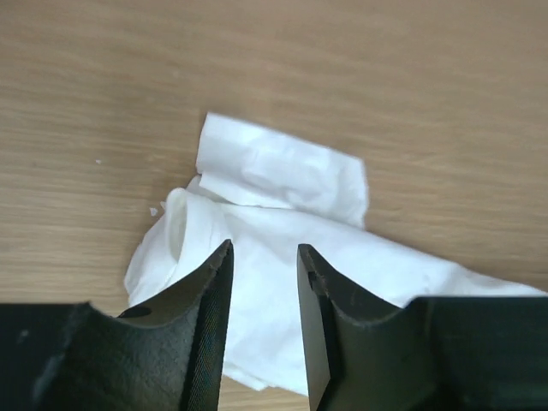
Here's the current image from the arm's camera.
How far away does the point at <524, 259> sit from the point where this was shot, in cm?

Somewhere near 41.7 cm.

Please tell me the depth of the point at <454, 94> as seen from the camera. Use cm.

35.5 cm or so.

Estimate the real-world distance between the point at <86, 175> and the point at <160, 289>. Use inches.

Estimated: 4.4 in.

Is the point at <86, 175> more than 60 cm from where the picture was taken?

nope

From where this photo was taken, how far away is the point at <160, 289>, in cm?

27.4 cm, roughly.

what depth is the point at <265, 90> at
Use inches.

Roughly 11.9 in.

